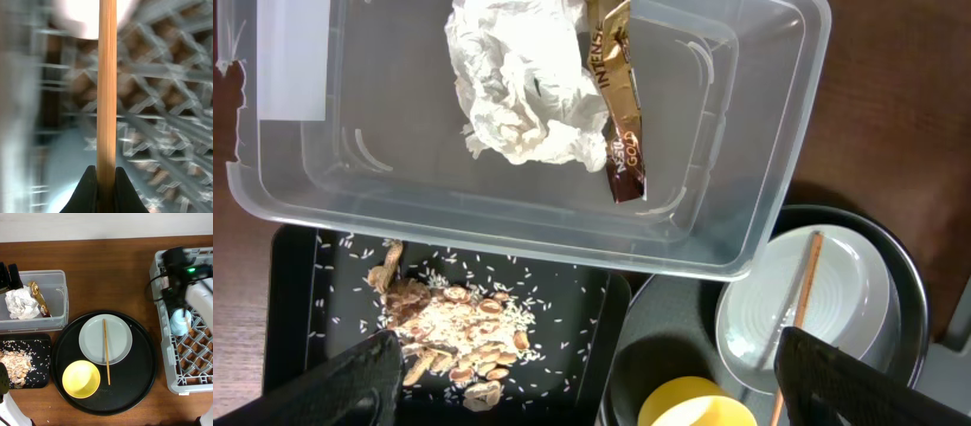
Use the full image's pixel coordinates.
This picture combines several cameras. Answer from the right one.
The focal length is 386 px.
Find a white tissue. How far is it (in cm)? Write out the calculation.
Position in the image: (526, 82)
Endpoints: (454, 87), (594, 87)
Span in pixels = 594 − 454 = 140 px
Actual span ≈ 10.1 cm
Distance from the camera = focal length × actual span / span in pixels = 386 × 10.1 / 140 = 27.8 cm
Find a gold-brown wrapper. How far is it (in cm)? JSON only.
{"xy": [613, 106], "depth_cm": 28.7}
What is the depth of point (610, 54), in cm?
27.4
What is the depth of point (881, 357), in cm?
43.3
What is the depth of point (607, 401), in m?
0.390
